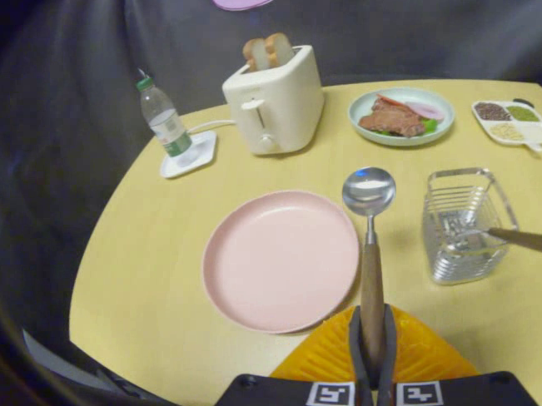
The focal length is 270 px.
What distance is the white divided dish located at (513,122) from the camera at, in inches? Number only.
13.6
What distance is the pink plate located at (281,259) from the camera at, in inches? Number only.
13.7
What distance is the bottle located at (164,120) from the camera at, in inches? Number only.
20.1
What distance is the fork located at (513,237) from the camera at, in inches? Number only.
5.9
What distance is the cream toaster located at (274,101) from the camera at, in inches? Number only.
16.2
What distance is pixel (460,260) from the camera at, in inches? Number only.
7.9
